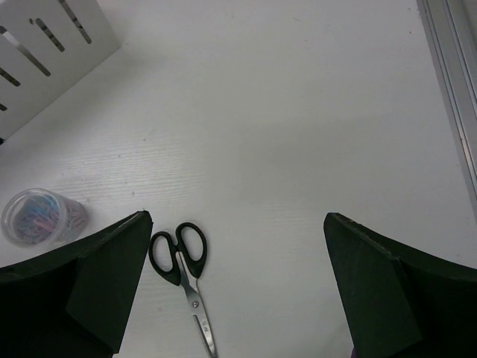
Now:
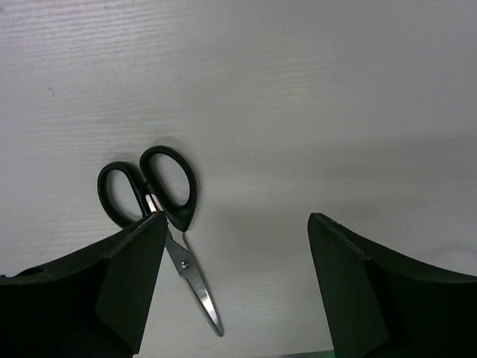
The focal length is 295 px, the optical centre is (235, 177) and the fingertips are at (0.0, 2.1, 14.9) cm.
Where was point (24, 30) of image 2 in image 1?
[127, 164]
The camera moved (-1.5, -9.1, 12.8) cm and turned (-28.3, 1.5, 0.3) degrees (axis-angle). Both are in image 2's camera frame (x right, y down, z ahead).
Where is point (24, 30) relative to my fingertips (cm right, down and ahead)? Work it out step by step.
Match in image 1: (127, 164)
Lens distortion: small
With the camera's turn undone = (127, 164) rotated by (28.3, -1.5, -0.3) degrees = (99, 1)
Shift in x = 99 - 24 = 75 px
Pixels from centre = 99 - 235 = -136 px
Depth = (focal length · move right - pixels from centre · move ahead) / shift = (295 · (-1.5) - (-136) · 12.8) / 75 = (-442.5 - (-1740.8)) / 75 = 1298.3 / 75 = 17.3 cm
Right of the camera ≈ -12.6 cm
Down from the camera ≈ -8.8 cm
From the fingertips = (right, down, depth) - fingertips = (-12.6, -8.8, 17.3) - (0.0, 2.1, 14.9) = (-12.6, -10.9, 2.4) cm
Is that point where the fingertips would close? no
